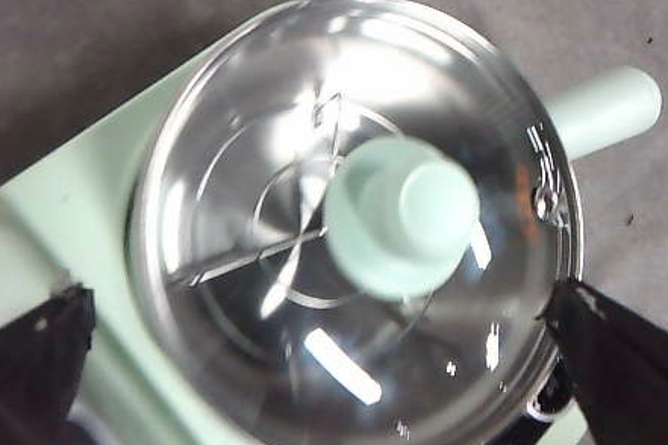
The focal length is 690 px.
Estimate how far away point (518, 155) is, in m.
0.254
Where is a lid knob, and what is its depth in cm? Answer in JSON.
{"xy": [405, 226], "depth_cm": 18.8}
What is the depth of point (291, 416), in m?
0.221
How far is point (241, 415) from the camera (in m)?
0.209
